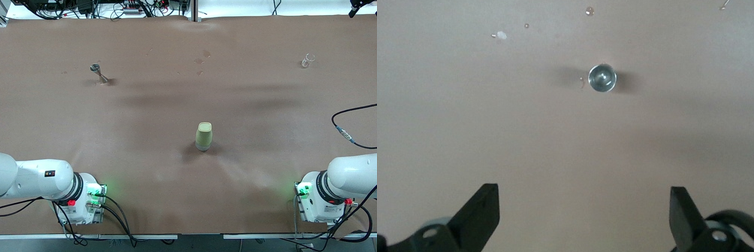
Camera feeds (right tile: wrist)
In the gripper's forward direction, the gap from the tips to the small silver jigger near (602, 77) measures 14.6 in.
